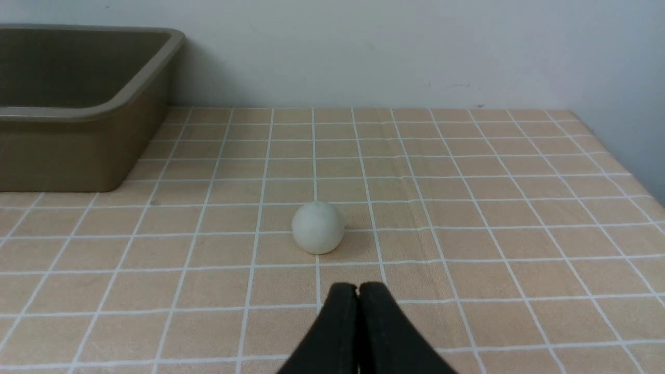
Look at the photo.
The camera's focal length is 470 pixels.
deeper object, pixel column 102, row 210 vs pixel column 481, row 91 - Pixel column 481, row 91
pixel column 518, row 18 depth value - 52.3 cm
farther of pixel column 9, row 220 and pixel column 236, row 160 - Pixel column 236, row 160
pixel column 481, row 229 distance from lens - 38.5 cm
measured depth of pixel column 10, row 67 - 51.8 cm
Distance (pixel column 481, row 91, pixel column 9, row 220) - 50.1 cm
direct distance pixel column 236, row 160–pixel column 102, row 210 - 12.9 cm
